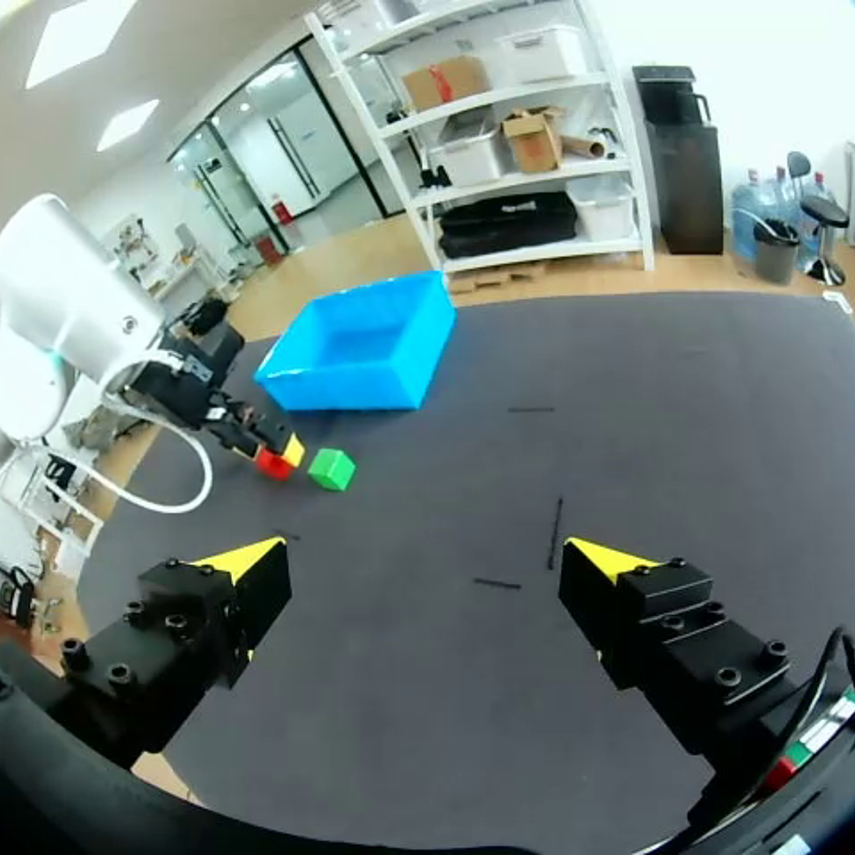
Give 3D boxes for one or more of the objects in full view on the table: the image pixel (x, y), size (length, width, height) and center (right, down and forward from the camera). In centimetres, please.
green cube: [333, 471]; [3.5, 3.2, 2.9]; [-9.4, 4.7, 37.3] cm

